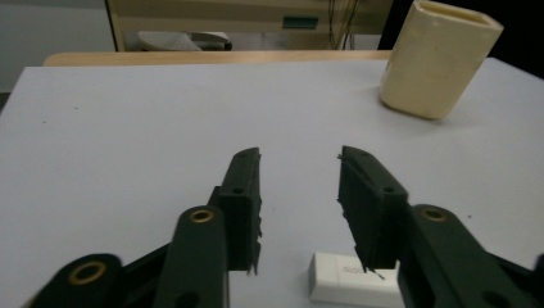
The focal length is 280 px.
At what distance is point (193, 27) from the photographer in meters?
1.276

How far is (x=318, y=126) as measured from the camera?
0.920 ft

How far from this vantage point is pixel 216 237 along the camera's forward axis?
6.3 cm

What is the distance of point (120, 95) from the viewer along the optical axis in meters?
0.270

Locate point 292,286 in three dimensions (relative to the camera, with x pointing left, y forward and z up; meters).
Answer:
(-0.012, 0.151, -0.073)

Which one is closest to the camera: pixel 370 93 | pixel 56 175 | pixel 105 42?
pixel 56 175

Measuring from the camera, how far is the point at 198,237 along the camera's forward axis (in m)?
0.062

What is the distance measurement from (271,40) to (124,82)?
75.76 inches

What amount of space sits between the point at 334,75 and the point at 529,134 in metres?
0.251

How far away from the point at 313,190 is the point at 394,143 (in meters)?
0.120

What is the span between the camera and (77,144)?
21.0 centimetres

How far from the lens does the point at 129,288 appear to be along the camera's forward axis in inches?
2.46

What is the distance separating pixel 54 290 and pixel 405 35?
1.098 ft

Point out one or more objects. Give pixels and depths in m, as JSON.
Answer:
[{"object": "block", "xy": [346, 280], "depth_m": 0.142}]

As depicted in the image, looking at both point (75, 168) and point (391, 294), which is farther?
point (75, 168)

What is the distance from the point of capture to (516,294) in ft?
0.157

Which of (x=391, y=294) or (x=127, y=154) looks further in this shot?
(x=127, y=154)

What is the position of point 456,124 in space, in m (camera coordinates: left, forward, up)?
(-0.222, 0.330, 0.034)
